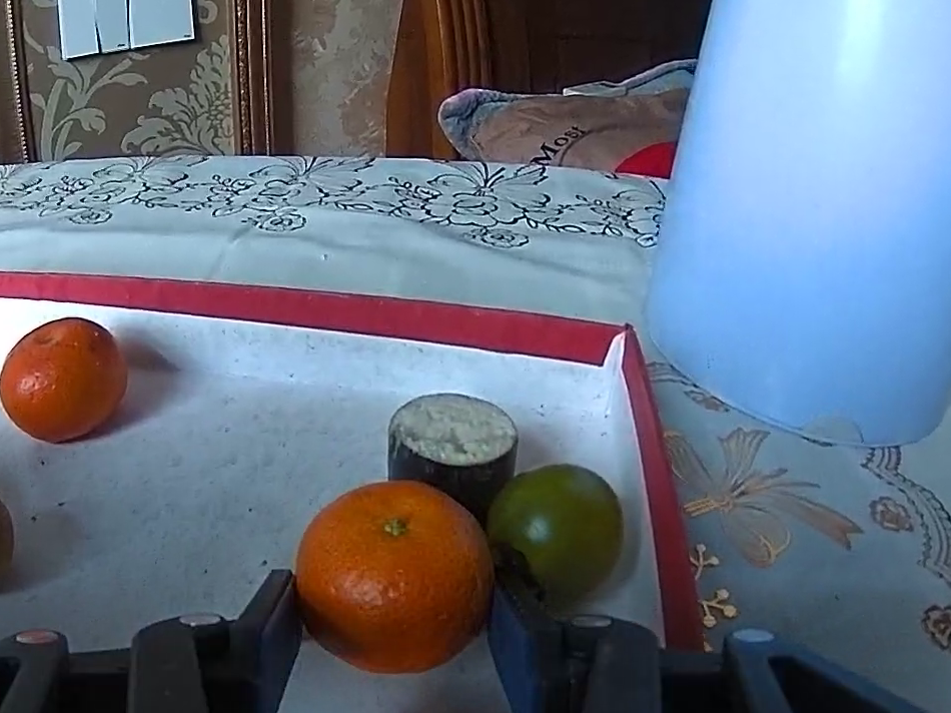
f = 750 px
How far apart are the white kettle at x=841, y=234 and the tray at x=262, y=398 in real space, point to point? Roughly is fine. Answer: Roughly 21 cm.
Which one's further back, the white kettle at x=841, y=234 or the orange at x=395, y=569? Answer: The white kettle sits farther back.
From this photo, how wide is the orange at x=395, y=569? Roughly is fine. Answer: I'd estimate 4 cm.
